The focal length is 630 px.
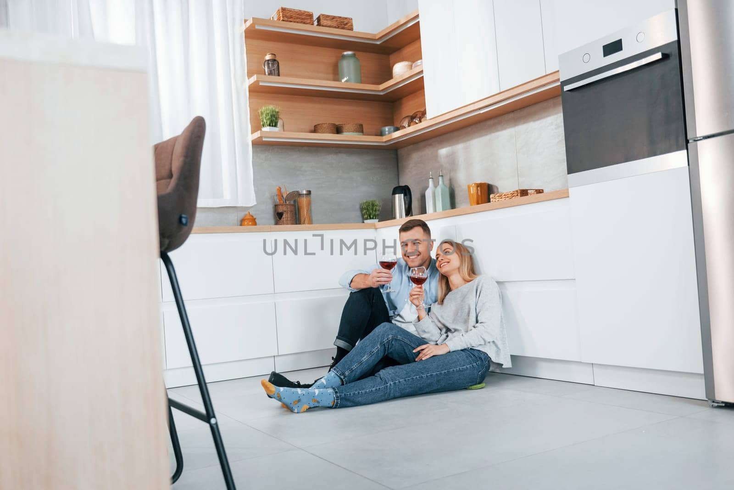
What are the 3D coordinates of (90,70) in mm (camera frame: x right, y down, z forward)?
(-320, -202, 726)

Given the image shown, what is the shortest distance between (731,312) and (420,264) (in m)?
1.51

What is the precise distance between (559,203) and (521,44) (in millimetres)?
937

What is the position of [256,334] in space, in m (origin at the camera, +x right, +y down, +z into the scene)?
(-0.64, 0.51, 3.63)

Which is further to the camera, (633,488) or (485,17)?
(485,17)

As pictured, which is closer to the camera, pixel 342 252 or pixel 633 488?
pixel 633 488

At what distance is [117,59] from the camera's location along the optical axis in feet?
2.43

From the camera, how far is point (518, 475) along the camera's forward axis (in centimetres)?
161

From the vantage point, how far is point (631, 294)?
2.46 m

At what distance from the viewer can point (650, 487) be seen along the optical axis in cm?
146

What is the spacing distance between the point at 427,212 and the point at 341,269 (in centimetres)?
81

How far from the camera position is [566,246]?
2768mm

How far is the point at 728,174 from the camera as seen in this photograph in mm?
2102

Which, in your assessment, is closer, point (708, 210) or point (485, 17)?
point (708, 210)

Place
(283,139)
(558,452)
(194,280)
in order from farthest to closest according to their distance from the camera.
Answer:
(283,139) > (194,280) > (558,452)

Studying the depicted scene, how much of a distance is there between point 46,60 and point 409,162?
414cm

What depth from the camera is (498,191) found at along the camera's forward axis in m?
3.90

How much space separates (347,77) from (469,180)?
47.0 inches

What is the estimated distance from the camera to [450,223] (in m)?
3.41

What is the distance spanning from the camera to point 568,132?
2744 millimetres

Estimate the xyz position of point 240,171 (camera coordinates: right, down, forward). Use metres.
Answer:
(-0.84, -0.49, 4.18)

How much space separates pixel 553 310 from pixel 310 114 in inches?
97.0

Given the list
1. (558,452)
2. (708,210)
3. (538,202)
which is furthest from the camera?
(538,202)
